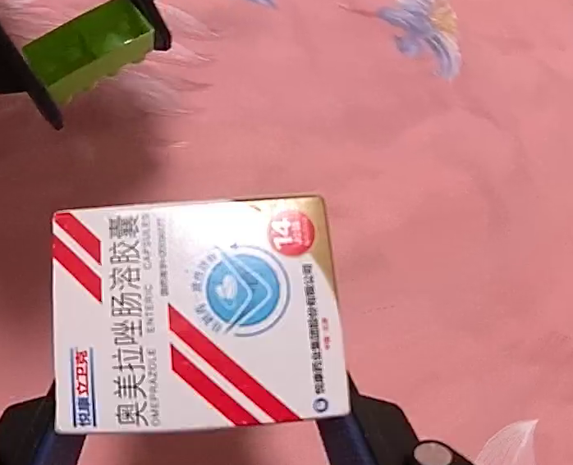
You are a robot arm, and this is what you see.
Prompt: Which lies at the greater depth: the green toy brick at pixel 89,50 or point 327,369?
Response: green toy brick at pixel 89,50

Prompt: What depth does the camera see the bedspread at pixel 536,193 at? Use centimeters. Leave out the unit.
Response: 28.3

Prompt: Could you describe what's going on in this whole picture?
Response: A white carton of omeprazole capsules with red stripes and Chinese writing is at the bottom of the view, between dark gripper parts. Behind it is a pink fabric surface printed with pale feathery shapes and a bluish flower. A bright green object sits between black parts in the upper left corner.

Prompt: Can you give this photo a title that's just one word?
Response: Medicine

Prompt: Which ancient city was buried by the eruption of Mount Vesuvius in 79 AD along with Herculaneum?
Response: The city of Pompeii was buried by that eruption.

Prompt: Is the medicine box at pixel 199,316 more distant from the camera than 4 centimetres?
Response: Yes.

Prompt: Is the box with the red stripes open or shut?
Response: The box looks shut.

